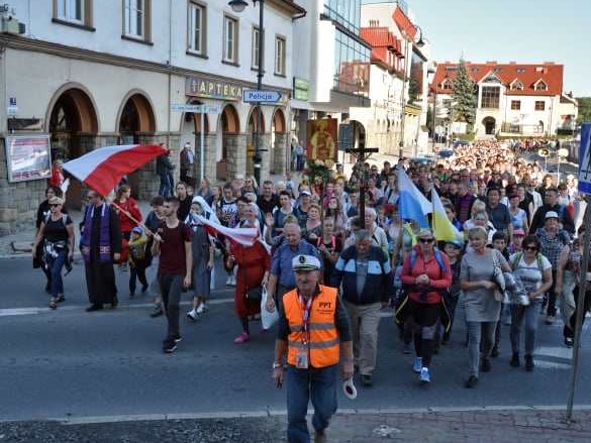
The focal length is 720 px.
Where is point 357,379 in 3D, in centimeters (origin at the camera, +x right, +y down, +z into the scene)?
(65, 168, 760)

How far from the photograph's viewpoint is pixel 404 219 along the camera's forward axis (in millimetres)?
9557

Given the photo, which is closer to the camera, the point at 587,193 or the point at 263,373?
the point at 587,193

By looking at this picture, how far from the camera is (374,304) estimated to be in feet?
24.2

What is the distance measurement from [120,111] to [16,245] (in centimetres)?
691

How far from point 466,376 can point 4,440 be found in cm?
470

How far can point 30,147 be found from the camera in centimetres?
1657

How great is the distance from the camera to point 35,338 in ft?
28.7

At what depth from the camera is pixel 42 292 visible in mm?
11240

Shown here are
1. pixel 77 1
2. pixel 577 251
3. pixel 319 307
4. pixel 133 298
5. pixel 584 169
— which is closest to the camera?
pixel 319 307

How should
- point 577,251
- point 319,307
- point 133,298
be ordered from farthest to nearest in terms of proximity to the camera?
point 133,298
point 577,251
point 319,307

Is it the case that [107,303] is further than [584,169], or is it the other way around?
[107,303]

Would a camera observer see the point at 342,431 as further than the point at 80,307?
No

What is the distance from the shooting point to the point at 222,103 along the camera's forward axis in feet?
90.7

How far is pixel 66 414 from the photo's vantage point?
6.42 meters

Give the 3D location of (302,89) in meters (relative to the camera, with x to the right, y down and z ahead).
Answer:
(0.35, -6.58, 35.82)

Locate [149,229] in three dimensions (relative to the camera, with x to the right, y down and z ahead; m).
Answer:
(-2.03, 0.11, 9.98)

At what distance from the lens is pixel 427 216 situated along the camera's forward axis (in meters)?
10.3

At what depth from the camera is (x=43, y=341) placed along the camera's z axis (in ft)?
28.3

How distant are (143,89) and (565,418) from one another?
17.8 m

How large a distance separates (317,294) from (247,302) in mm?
3320

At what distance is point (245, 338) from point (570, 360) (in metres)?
3.92

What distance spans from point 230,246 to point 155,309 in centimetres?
157
